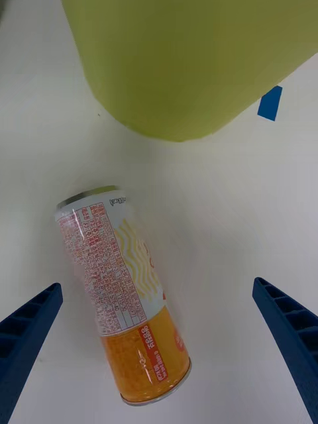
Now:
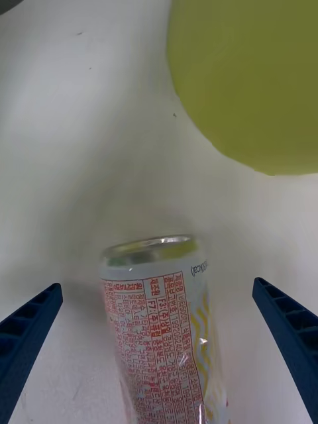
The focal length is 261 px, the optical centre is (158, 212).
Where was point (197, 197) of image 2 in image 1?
[126, 168]
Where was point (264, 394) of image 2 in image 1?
[209, 304]
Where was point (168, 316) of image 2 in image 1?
[97, 230]
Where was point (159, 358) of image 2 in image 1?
[97, 258]
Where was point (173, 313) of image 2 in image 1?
[101, 228]
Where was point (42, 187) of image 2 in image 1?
[13, 180]
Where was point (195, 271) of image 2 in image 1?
[113, 202]
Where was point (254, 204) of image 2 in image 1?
[171, 165]
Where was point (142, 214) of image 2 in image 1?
[88, 187]
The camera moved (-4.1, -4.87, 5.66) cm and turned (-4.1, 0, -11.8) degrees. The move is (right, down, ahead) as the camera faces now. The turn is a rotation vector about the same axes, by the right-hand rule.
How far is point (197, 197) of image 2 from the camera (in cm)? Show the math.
Match in image 1: (126, 168)
Lens distortion: small
Without the rotation = (126, 168) rotated by (4.1, 0, 11.8) degrees = (137, 143)
Disparity in x = 137 − 197 = -60 px
Pixels from centre = 137 − 158 = -21 px
Depth = (focal length × move right − pixels from centre × move ahead) / disparity = (261 × (-4.1) − (-21) × 5.66) / (-60) = (-1070.1 − (-118.86)) / (-60) = -951.24 / (-60) = 15.9 cm
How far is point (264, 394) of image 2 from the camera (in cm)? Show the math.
Match in image 1: (209, 304)
Lens distortion: small
Without the rotation = (209, 304) rotated by (4.1, 0, 11.8) degrees = (190, 292)
Disparity in y = 292 − 394 = -102 px
Pixels from centre = 292 − 212 = 80 px
Depth = (focal length × move down − pixels from centre × move ahead) / disparity = (261 × (-4.87) − 80 × 5.66) / (-102) = (-1271.07 − 452.8) / (-102) = -1723.87 / (-102) = 16.9 cm
